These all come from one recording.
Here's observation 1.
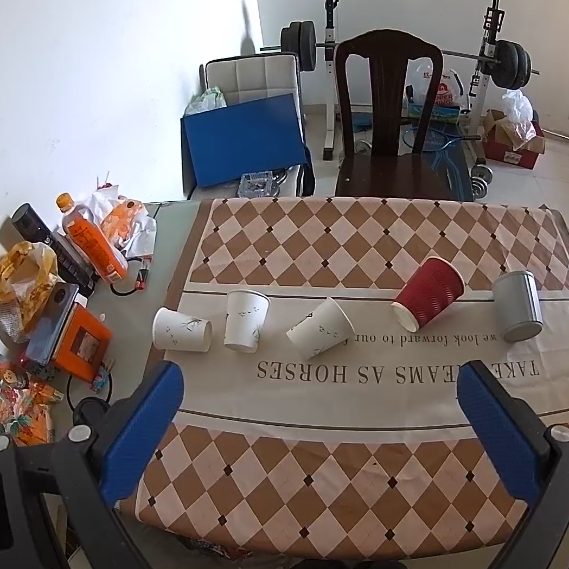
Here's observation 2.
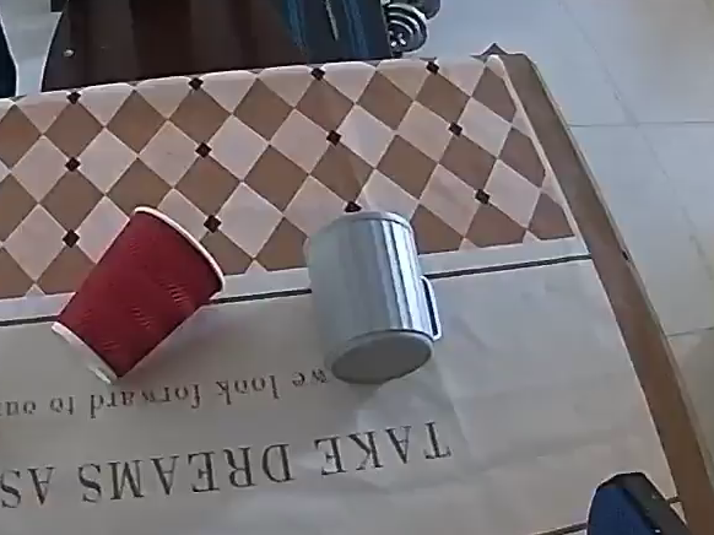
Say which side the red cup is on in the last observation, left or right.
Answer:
left
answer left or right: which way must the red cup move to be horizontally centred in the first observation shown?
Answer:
left
